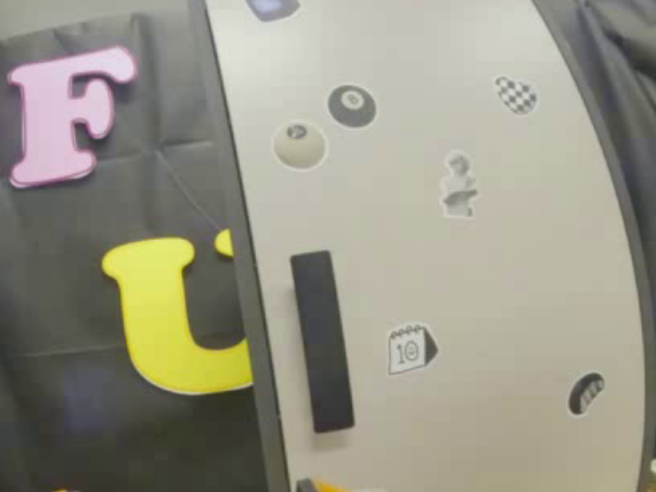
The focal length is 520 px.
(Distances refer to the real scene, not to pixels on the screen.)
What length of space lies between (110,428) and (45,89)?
84.6 centimetres

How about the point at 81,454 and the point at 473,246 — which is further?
the point at 81,454

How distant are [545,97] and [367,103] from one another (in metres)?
0.189

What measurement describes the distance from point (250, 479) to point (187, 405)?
0.204m

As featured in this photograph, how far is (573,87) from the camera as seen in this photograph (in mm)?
473

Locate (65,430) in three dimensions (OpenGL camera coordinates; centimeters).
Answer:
(-46.4, -39.9, -80.8)

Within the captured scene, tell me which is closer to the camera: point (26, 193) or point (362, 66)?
point (362, 66)

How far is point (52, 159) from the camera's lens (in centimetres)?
94.8

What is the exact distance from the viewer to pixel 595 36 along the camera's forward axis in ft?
4.215

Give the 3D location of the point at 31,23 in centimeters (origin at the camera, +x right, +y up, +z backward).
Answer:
(-188.4, 173.3, -272.5)

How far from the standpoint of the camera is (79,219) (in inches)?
36.25

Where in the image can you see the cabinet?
(451, 293)

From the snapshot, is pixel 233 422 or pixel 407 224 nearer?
pixel 407 224

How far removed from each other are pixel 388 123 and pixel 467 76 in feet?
0.345

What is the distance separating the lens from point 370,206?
1.401ft

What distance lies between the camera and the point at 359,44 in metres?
0.462

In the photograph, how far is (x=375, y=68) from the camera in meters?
0.457

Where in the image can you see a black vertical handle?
(322, 343)

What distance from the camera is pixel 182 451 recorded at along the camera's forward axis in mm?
851
